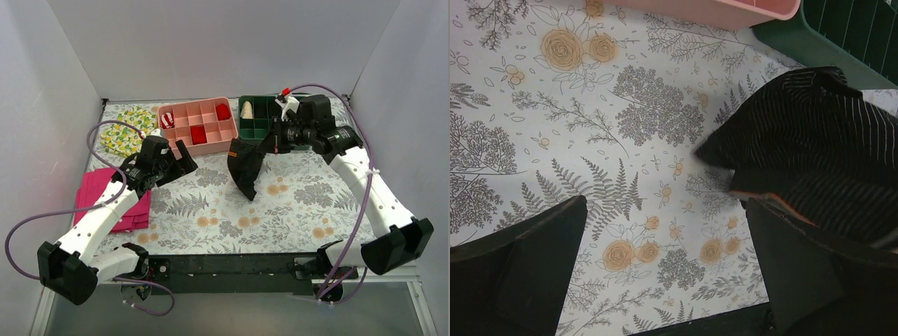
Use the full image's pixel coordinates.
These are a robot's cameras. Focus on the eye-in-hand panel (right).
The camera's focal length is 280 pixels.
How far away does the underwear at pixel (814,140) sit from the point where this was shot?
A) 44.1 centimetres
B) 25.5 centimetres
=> B) 25.5 centimetres
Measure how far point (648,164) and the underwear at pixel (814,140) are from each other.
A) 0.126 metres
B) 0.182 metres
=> B) 0.182 metres
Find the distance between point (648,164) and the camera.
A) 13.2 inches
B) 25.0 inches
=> A) 13.2 inches
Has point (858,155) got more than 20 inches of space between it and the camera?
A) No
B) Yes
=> A) No
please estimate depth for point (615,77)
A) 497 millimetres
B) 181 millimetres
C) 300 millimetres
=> C) 300 millimetres
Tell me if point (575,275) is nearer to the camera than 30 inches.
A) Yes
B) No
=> A) Yes
